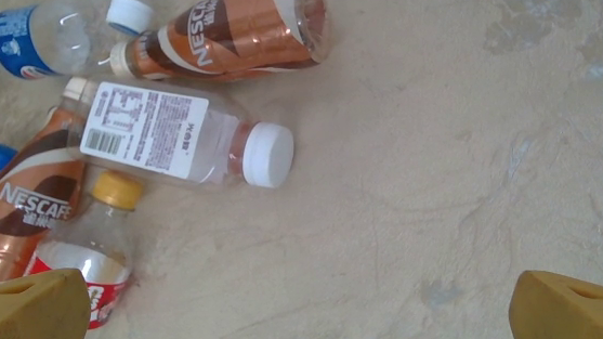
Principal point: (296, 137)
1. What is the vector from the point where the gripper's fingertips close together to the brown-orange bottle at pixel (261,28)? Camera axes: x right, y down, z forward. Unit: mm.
[-21, -97, 154]
